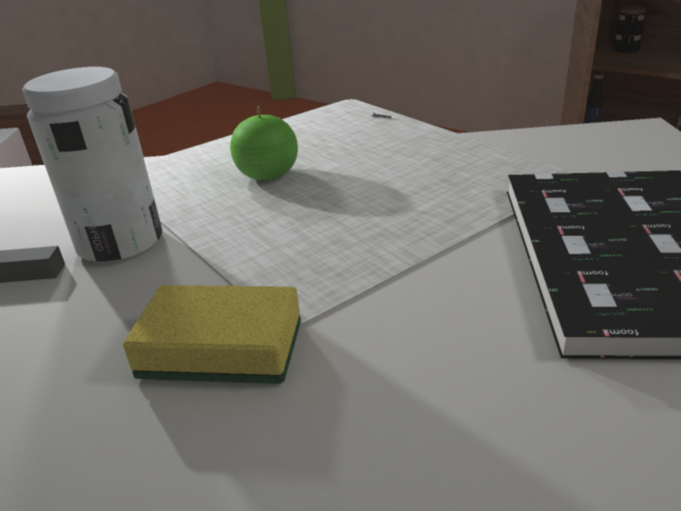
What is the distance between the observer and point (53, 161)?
1.376ft

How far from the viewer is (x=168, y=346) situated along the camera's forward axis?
33.4cm

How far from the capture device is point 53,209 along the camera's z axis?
559mm

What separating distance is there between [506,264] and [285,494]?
0.763ft

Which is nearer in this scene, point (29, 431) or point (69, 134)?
point (29, 431)

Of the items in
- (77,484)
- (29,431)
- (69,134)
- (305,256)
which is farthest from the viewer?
(305,256)

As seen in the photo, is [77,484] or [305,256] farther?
[305,256]

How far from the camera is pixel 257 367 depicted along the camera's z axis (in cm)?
33.4

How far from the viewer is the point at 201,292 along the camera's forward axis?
374 millimetres

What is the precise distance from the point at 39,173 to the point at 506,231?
485 mm

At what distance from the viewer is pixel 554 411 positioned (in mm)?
311

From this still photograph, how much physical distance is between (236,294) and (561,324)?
0.634 ft

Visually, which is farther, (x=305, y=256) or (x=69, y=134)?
(x=305, y=256)

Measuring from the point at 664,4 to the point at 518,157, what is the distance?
6.446 feet

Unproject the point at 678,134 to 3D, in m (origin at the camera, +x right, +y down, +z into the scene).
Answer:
(0.340, -0.121, 0.603)

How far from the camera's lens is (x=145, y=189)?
459mm

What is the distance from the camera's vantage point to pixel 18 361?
0.375 meters

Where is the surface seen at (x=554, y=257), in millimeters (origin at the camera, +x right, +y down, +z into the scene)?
(143, 1, 399)

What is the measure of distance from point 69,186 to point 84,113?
2.21 inches

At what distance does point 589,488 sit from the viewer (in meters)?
0.272

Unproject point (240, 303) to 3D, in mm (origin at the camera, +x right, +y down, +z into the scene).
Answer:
(-60, 29, 361)

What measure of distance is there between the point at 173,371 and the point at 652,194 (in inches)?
14.79

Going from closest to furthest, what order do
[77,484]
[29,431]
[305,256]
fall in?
[77,484] → [29,431] → [305,256]
